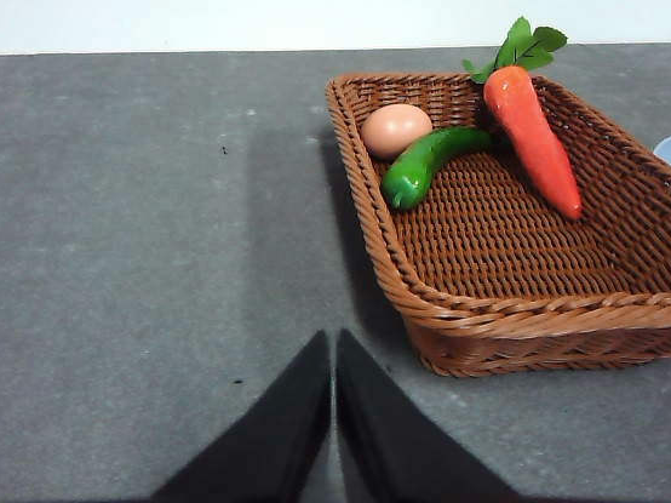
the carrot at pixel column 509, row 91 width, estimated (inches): 1.2
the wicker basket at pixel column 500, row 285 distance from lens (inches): 12.5
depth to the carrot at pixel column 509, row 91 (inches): 16.7
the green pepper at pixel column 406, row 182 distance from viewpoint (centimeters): 35.7
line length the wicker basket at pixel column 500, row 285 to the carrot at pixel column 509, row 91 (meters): 0.175
